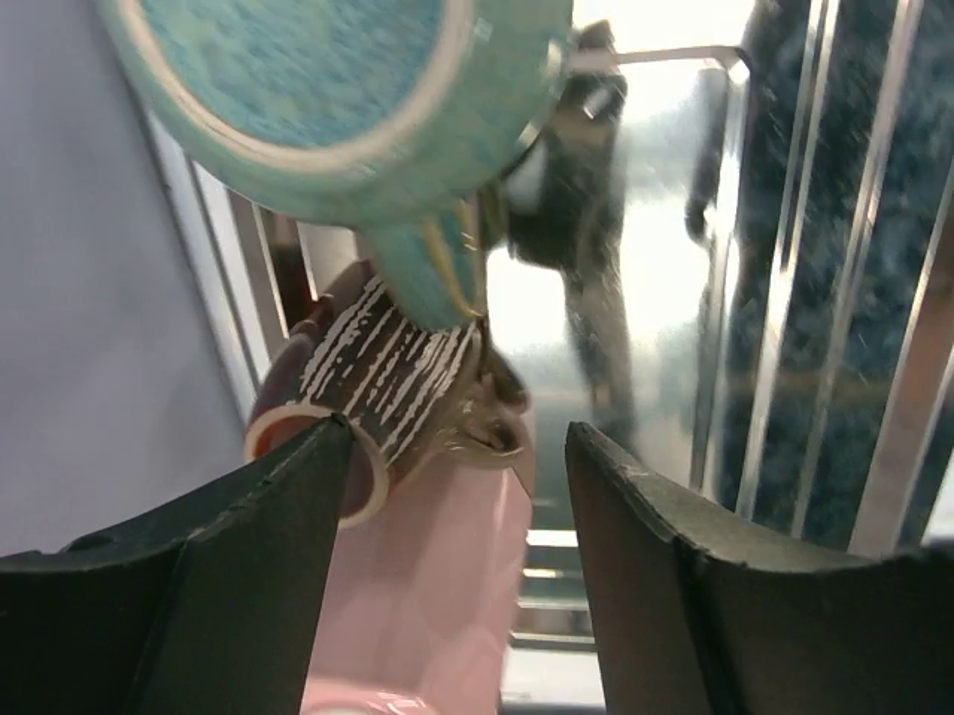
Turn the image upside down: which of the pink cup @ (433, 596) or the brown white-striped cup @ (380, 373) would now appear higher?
the pink cup
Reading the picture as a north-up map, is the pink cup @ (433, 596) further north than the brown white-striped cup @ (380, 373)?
no
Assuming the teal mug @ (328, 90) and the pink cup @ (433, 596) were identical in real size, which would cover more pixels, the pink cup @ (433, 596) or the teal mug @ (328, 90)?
the teal mug
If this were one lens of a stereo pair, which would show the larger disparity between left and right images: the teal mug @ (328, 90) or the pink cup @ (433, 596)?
the teal mug
